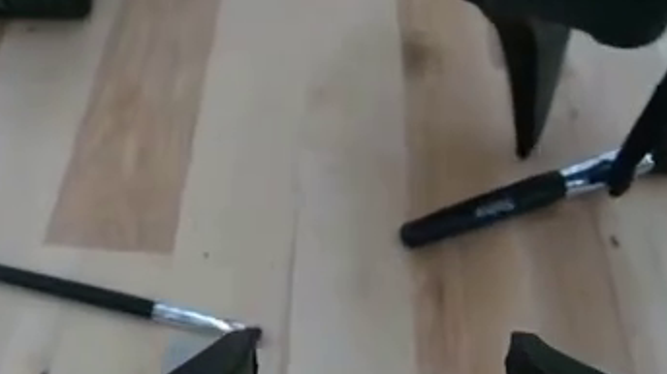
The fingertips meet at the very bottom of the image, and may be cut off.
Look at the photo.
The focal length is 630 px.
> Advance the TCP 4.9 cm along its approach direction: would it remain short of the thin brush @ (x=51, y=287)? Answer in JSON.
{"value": true}
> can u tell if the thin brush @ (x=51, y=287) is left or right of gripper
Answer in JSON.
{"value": "left"}
